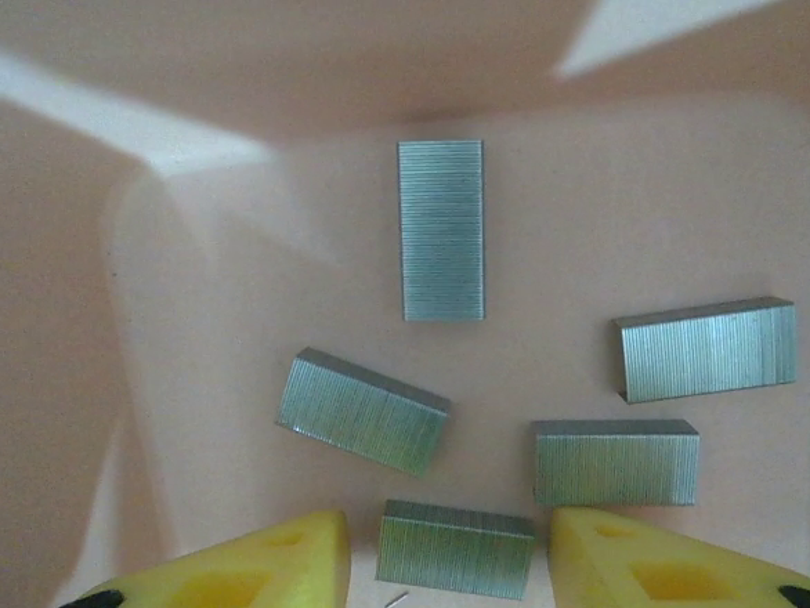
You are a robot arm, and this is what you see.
**Trimming one side off the image so that the part of the salmon tray at (206, 301) is cut out, which side goes, the right or left?**
Left.

**Would swinging the camera left bring the salmon tray at (206, 301) closer to the middle of the image?**
Yes.

